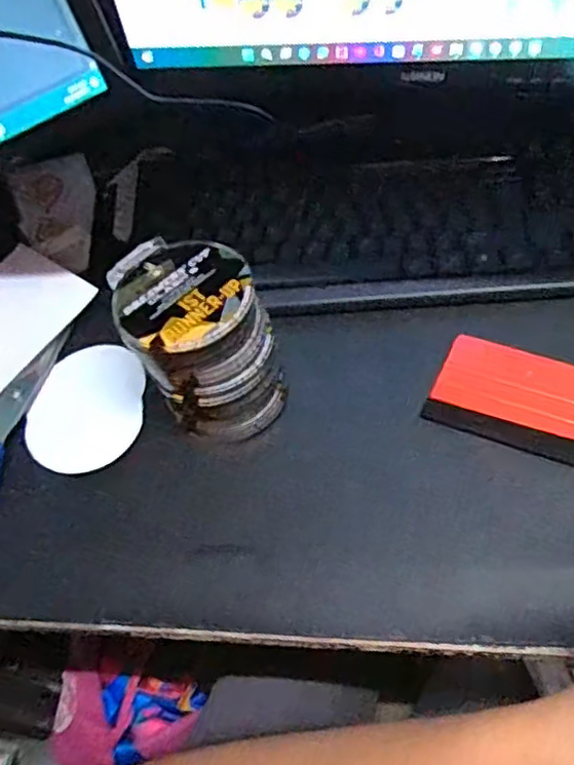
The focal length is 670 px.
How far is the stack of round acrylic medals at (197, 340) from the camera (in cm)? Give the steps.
Opposite edges: (160, 238), (238, 442)
True size ≈ 13.2 cm
Apparent size = √((238 - 160)² + (442 - 238)²) = 218 px
Distance from the camera = focal length × true size / apparent size = 670 × 13.2 / 218 = 40.6 cm
